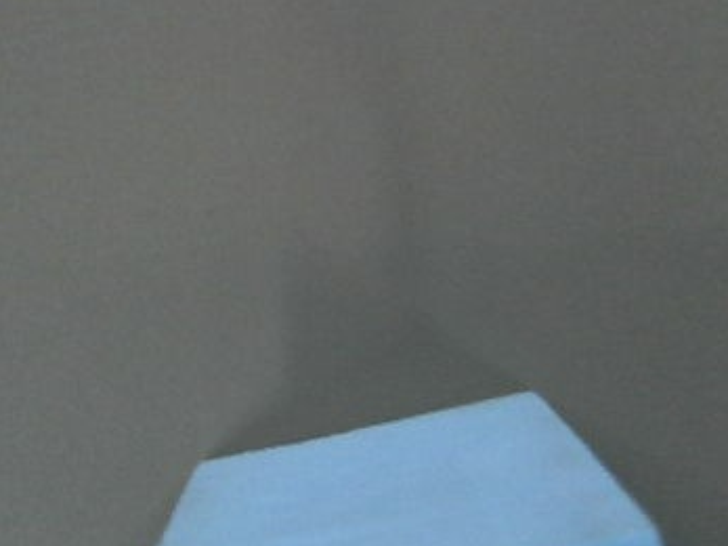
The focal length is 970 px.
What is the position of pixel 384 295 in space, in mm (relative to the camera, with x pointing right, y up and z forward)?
(3, -4, 166)

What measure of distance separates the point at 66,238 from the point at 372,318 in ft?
0.177

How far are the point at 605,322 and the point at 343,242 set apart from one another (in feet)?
0.151

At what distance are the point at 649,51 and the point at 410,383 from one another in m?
0.068

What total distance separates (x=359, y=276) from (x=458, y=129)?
0.097ft

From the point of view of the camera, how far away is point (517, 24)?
0.161m

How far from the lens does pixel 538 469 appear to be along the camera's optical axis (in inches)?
5.09

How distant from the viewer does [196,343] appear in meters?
0.165

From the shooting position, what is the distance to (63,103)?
6.30 inches

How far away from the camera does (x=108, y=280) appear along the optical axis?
16.4cm

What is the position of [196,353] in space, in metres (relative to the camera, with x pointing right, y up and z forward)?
(-0.029, -0.014, 0.166)

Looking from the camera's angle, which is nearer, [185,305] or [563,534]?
[563,534]

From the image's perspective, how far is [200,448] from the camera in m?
0.167

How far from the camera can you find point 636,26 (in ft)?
0.531

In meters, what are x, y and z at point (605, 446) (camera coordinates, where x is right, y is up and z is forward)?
(0.041, -0.029, 0.170)

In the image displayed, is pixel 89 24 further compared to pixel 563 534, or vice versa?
pixel 89 24

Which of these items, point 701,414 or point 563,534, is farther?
point 701,414

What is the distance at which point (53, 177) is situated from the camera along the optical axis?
161 millimetres

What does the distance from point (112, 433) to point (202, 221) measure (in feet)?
0.131

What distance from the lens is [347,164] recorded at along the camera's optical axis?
0.163 m

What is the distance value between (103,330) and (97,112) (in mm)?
37
